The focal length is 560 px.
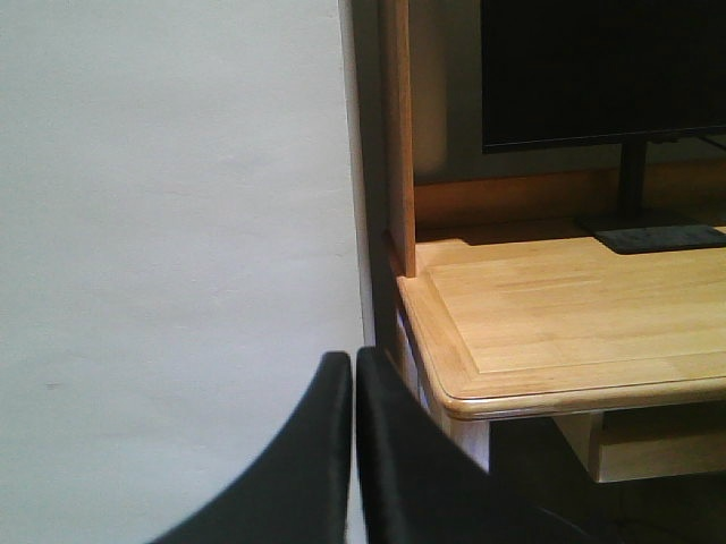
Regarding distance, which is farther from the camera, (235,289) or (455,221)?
(455,221)

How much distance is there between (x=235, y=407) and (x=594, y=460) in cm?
51.1

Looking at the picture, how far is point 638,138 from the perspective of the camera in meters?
0.822

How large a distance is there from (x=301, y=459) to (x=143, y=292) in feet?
2.497

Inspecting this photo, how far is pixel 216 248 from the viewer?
77.0 centimetres

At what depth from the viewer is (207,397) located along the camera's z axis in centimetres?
84.4

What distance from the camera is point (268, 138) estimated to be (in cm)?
72.4

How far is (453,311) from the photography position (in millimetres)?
677

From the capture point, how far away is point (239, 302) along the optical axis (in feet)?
2.616

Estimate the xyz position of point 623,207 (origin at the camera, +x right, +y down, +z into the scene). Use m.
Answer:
(0.456, -0.066, 0.953)

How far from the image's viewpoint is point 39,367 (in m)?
0.811

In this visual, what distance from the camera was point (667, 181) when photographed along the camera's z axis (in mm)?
1012

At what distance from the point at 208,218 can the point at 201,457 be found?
1.267ft

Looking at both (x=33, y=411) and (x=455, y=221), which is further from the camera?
(x=455, y=221)

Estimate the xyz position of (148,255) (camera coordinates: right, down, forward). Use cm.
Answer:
(-27.6, 1.1, 76.7)

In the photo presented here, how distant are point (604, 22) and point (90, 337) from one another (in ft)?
2.706

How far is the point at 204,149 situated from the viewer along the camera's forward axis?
0.724 m

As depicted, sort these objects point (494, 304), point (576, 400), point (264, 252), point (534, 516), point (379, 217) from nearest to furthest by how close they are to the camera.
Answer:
point (534, 516), point (576, 400), point (494, 304), point (264, 252), point (379, 217)

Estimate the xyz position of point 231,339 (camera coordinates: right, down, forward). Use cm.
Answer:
(-17.2, 13.3, 81.6)

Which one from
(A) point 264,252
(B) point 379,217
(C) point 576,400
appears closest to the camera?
(C) point 576,400

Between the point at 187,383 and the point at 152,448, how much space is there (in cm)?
12.7

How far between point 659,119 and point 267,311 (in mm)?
621

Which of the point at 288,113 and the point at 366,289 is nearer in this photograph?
the point at 288,113
